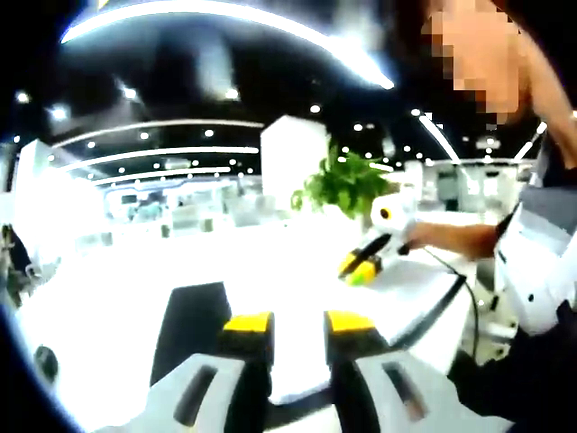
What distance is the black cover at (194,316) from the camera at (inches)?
9.0 in.
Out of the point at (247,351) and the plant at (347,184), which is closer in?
The point at (247,351).
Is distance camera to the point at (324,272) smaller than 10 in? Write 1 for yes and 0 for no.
0
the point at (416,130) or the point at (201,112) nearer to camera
The point at (201,112).
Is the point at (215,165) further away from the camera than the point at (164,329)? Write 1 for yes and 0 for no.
1
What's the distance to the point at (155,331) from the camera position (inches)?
6.8 in.
